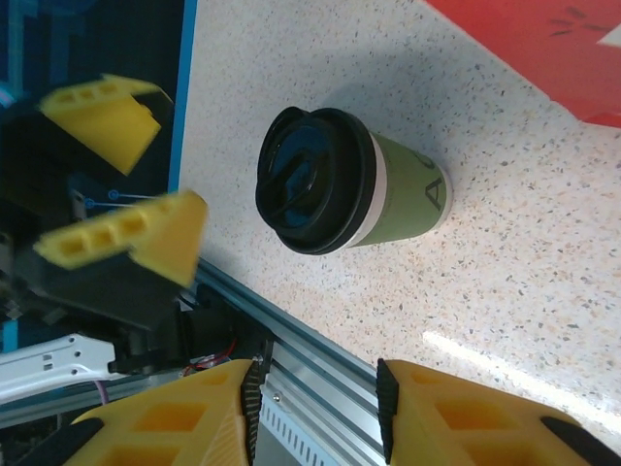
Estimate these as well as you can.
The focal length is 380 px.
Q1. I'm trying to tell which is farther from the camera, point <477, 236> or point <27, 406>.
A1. point <27, 406>

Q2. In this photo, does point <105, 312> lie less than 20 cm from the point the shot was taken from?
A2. Yes.

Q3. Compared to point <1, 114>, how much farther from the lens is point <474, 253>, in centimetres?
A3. 7.3

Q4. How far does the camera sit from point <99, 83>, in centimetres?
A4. 21.1

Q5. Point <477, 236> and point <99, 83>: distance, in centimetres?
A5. 25.9

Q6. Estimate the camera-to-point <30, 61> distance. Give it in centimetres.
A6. 57.5

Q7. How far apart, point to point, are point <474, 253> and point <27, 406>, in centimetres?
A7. 71.6

